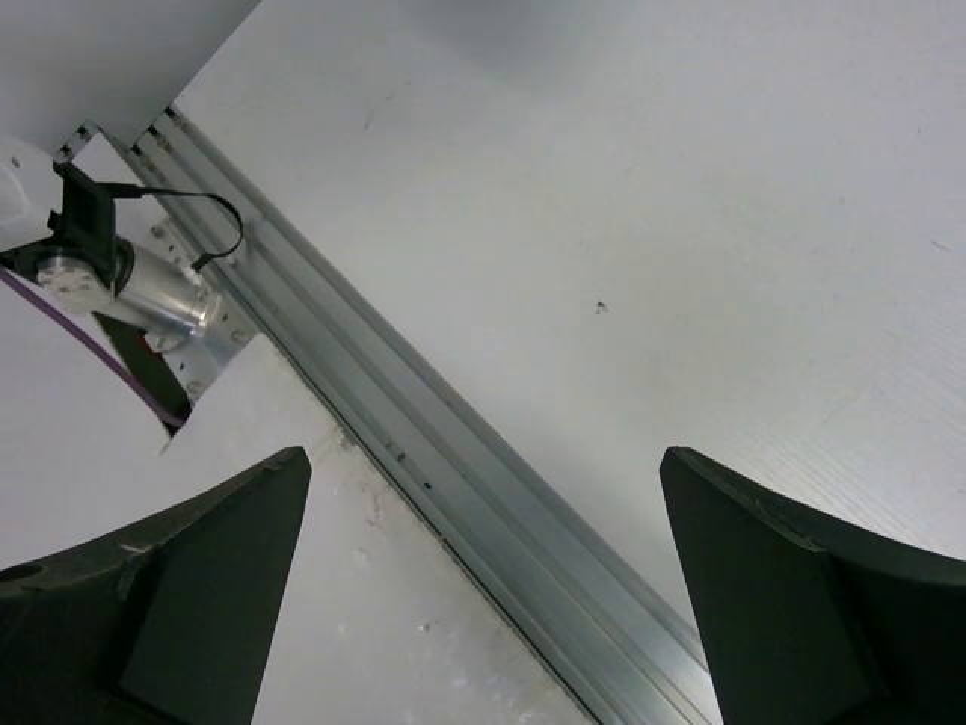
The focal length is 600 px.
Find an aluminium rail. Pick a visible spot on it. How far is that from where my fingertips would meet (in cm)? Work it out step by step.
Where the fingertips would meet: at (482, 459), depth ≈ 14.9 cm
Aluminium rail: at (615, 645), depth ≈ 35.8 cm
Forward = object depth - fingertip depth = 35.8 - 14.9 = 20.9 cm
Right of the fingertips ≈ 7.8 cm
Down from the fingertips ≈ 14.6 cm
Distance = √(forward² + right² + down²) = √(20.9² + 7.8² + 14.6²) = 26.7 cm
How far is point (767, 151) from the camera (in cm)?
40.8
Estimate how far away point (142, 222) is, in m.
0.606
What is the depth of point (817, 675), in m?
0.078
